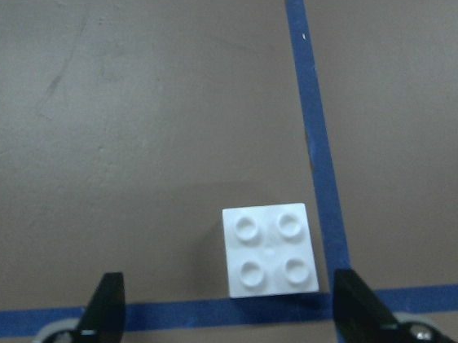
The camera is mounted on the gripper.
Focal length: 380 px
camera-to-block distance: 13.8cm
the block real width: 3.2cm
